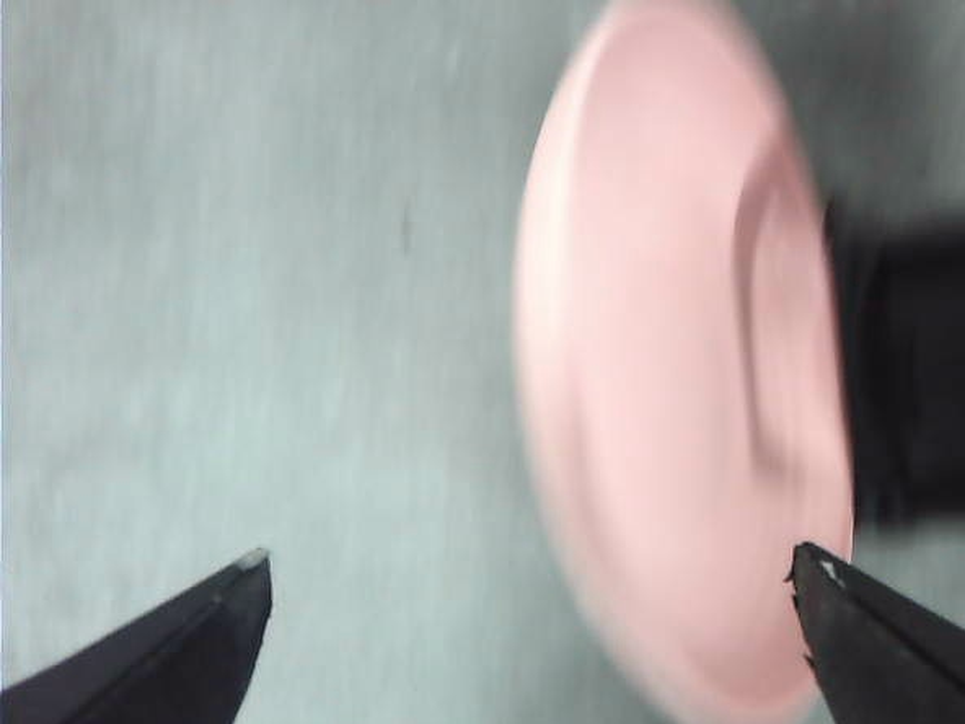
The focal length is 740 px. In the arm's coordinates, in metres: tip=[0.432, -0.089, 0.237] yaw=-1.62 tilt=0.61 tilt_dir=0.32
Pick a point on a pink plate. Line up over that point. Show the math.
Pink plate: pixel (678, 408)
Going straight down, the gripper lands at: (599, 563)
Offset right in the picture ≈ 0.018 m
Offset up in the picture ≈ 0.046 m
Picture right, in the arm's axes = (cos(yaw), sin(yaw)) = (cos(-1.62), sin(-1.62)) = (-0.049, -0.999)
Picture up, in the arm's axes = (-sin(yaw), cos(yaw)) = (0.999, -0.049)
Move = offset right * picture right + offset up * picture up = 0.018 * (-0.049, -0.999) + 0.046 * (0.999, -0.049) = (0.045, -0.020) m
Goal = tip + move = (0.432, -0.089) + (0.045, -0.020) = (0.477, -0.109) m
Distance to move = sqrt(0.045^2 + (-0.020)^2) = 0.049 m
Lined up to begin with (within 0.02 m)? 0.049 >= 0.02, so no
